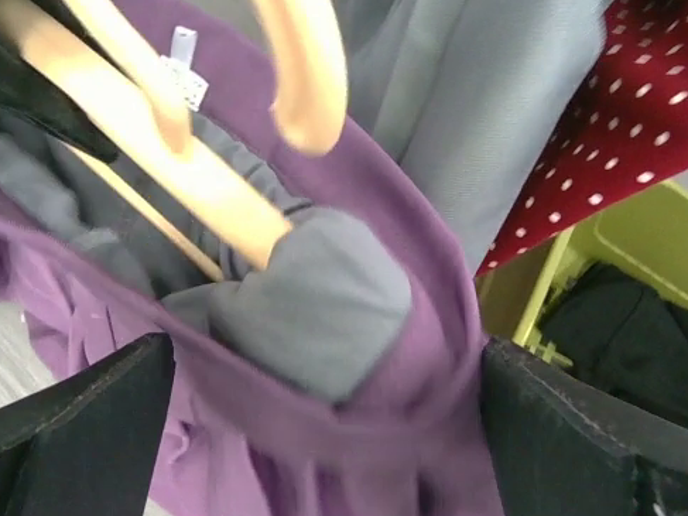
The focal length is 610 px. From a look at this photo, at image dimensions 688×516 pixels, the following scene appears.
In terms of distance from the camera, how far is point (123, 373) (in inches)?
4.51

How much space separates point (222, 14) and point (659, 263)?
448mm

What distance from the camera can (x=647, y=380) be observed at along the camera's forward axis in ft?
1.77

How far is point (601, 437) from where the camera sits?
0.275ft

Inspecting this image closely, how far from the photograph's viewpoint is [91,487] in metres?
0.10

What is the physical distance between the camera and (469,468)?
136 mm

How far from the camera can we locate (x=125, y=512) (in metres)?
0.12

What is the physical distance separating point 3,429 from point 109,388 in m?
0.02

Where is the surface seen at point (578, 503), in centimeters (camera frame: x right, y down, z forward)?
(3.5, 3.6, 9.0)

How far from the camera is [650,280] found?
0.57 metres

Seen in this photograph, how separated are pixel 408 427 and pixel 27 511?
7.7 centimetres

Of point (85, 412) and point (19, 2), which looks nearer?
point (85, 412)

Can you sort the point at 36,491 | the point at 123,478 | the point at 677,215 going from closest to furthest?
the point at 36,491 < the point at 123,478 < the point at 677,215

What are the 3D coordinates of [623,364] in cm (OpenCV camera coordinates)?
(25.0, 9.5, 54.6)

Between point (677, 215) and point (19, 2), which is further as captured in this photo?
point (677, 215)

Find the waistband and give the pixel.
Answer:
(363, 477)

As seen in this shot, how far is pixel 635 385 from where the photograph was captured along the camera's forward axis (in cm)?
53.9

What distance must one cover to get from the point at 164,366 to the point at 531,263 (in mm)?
354

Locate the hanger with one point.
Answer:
[165,151]
